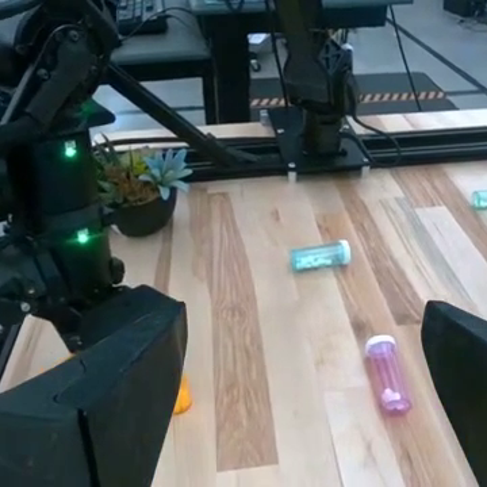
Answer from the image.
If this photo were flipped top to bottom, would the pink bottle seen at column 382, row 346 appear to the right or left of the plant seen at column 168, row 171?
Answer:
Right.
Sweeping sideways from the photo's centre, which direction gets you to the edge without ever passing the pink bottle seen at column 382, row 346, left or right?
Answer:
Left.
